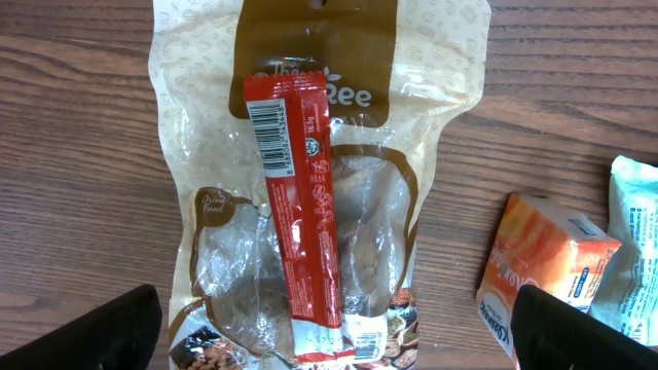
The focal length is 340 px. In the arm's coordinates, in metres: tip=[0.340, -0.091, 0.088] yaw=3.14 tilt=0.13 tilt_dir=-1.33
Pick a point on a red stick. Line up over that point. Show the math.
Red stick: at (303, 217)
Going straight down, the gripper lands at: (332, 219)
Gap right in the picture: about -0.013 m
Gap up in the picture: about 0.000 m
Picture right, in the arm's axes = (cos(yaw), sin(yaw)) = (cos(3.14), sin(3.14)) = (-1.000, 0.002)
Picture up, in the arm's axes = (-sin(yaw), cos(yaw)) = (-0.002, -1.000)
Move = gap right * picture right + gap up * picture up = -0.013 * (-1.000, 0.002) + 0.000 * (-0.002, -1.000) = (0.013, 0.000) m
Target = tip + move = (0.340, -0.091) + (0.013, 0.000) = (0.353, -0.091) m
Distance to move = sqrt(0.013^2 + 0.000^2) = 0.013 m
Lined up to begin with (within 0.02 m)? 0.013 < 0.02, so yes
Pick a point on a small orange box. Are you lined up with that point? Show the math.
Small orange box: at (545, 268)
Going straight down, the gripper lands at: (332, 219)
Gap right in the picture: about 0.094 m
Gap up in the picture: about -0.019 m
Picture right, in the arm's axes = (cos(yaw), sin(yaw)) = (cos(3.14), sin(3.14)) = (-1.000, 0.002)
Picture up, in the arm's axes = (-sin(yaw), cos(yaw)) = (-0.002, -1.000)
Move = gap right * picture right + gap up * picture up = 0.094 * (-1.000, 0.002) + (-0.019) * (-0.002, -1.000) = (-0.094, 0.019) m
Target = tip + move = (0.340, -0.091) + (-0.094, 0.019) = (0.246, -0.072) m
Distance to move = sqrt((-0.094)^2 + 0.019^2) = 0.096 m
Lined up (within 0.02 m)? 0.096 >= 0.02, so no
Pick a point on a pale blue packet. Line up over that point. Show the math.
Pale blue packet: at (637, 236)
Going straight down, the gripper lands at: (332, 219)
Gap right in the picture: about 0.146 m
Gap up in the picture: about -0.011 m
Picture right, in the arm's axes = (cos(yaw), sin(yaw)) = (cos(3.14), sin(3.14)) = (-1.000, 0.002)
Picture up, in the arm's axes = (-sin(yaw), cos(yaw)) = (-0.002, -1.000)
Move = gap right * picture right + gap up * picture up = 0.146 * (-1.000, 0.002) + (-0.011) * (-0.002, -1.000) = (-0.146, 0.011) m
Target = tip + move = (0.340, -0.091) + (-0.146, 0.011) = (0.194, -0.080) m
Distance to move = sqrt((-0.146)^2 + 0.011^2) = 0.146 m
Lined up to begin with (within 0.02 m)? 0.146 >= 0.02, so no
